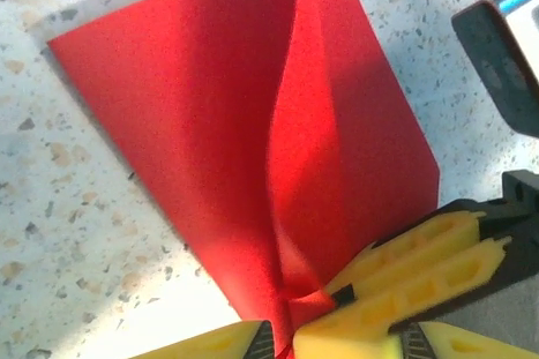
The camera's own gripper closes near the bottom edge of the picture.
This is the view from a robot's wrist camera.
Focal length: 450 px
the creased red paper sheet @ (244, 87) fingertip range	3 inches
